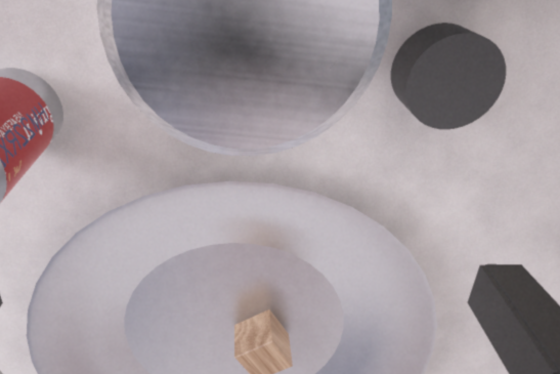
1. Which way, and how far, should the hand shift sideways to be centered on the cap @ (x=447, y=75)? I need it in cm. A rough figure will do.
9 cm right
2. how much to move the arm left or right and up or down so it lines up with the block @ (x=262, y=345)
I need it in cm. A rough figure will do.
1 cm right / 17 cm down
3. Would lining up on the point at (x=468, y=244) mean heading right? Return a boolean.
True
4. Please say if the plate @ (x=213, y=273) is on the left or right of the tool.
Left
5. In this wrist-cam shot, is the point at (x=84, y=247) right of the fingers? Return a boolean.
False
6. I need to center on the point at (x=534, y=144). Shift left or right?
Right
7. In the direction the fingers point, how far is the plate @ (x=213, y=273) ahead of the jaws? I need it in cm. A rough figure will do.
15 cm
